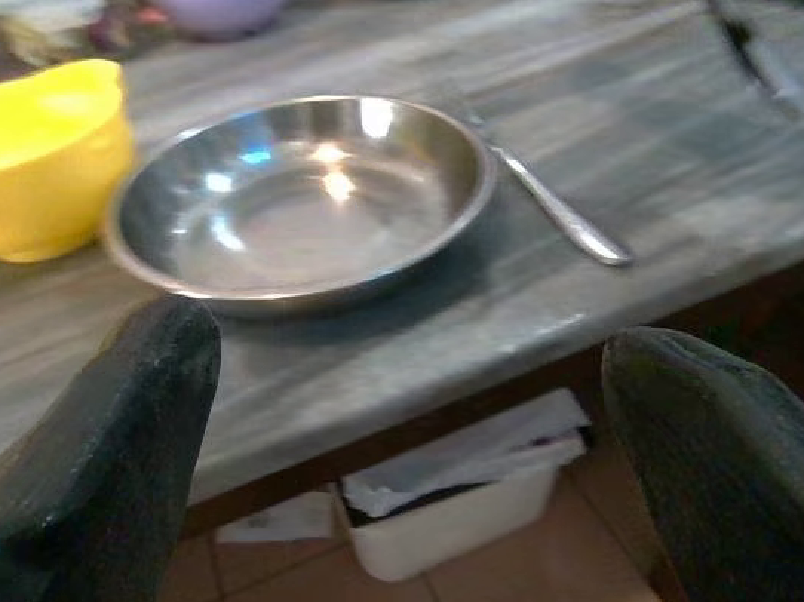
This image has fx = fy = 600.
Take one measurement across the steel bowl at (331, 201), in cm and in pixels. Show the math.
Real size ≈ 15.6 cm
Opposite edges: (106, 231), (494, 180)
Size in pixels = √((494 − 106)² + (231 − 180)²) = 391 px
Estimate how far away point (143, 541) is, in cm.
7.0
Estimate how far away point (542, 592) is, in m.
0.813
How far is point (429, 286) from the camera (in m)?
0.246
